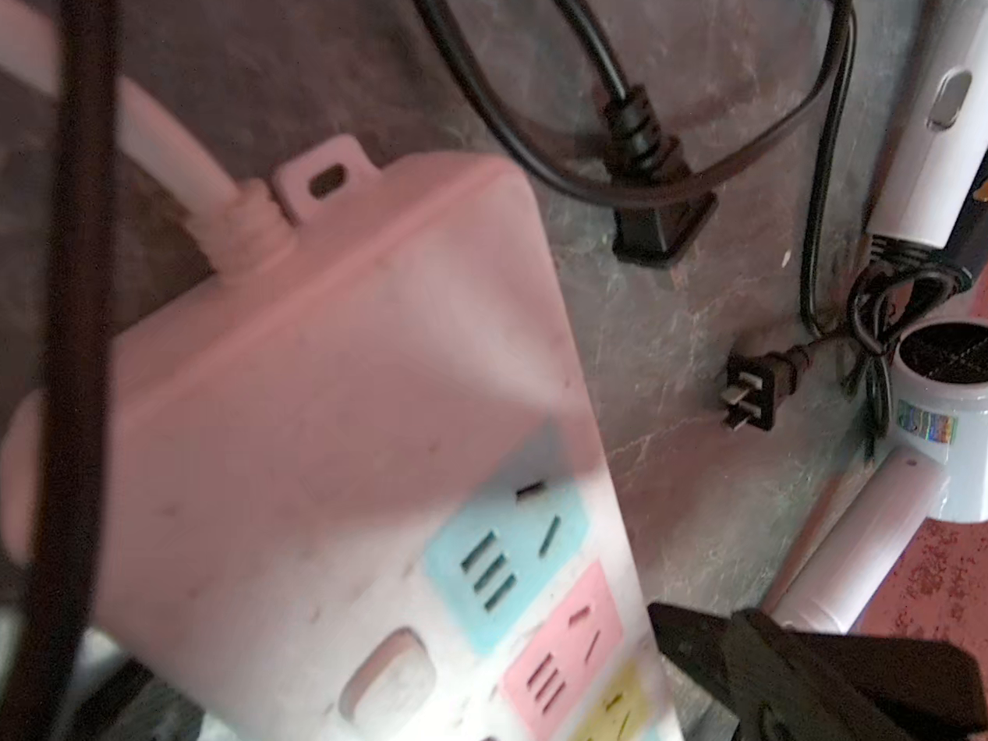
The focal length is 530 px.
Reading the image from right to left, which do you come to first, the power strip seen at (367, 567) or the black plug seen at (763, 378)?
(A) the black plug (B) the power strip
(A) the black plug
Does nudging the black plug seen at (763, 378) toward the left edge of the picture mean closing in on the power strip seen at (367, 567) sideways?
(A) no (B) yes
(B) yes
